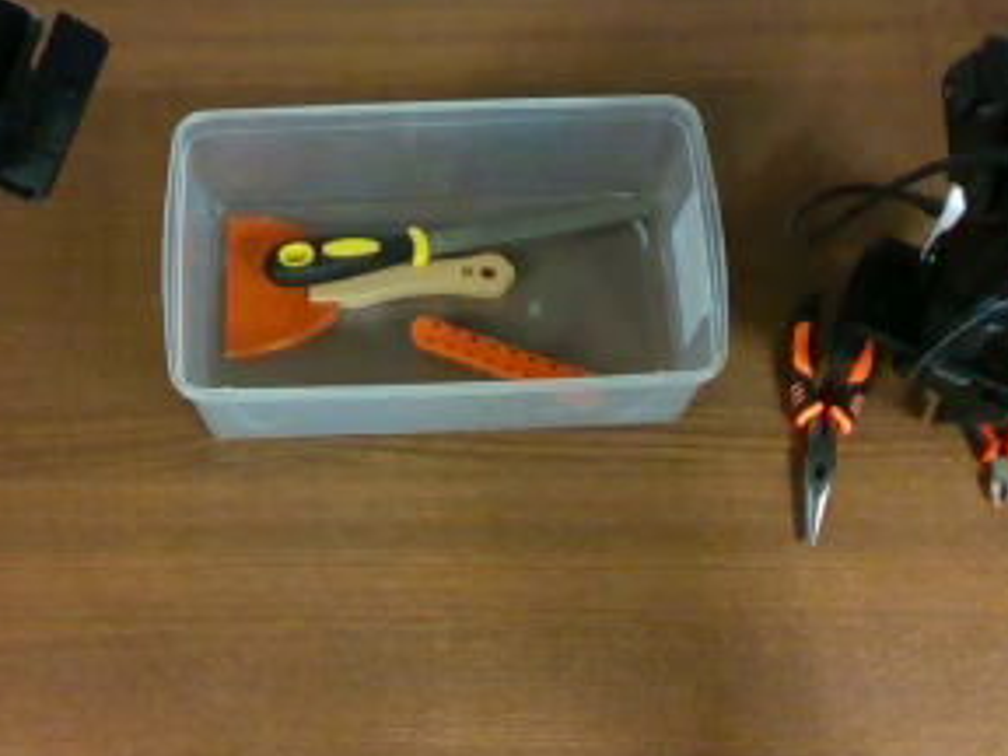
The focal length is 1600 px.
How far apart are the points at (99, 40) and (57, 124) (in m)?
0.034
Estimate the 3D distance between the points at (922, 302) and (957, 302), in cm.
2.8
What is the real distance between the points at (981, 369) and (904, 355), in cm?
4.0
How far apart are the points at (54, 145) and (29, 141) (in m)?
0.009
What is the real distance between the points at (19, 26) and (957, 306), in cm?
50.5
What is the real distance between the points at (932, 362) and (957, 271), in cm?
6.7
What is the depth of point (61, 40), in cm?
57.3
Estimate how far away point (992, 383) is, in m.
0.856
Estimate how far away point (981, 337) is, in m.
0.836
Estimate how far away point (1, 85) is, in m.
0.551
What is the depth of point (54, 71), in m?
0.575
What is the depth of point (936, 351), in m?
0.858
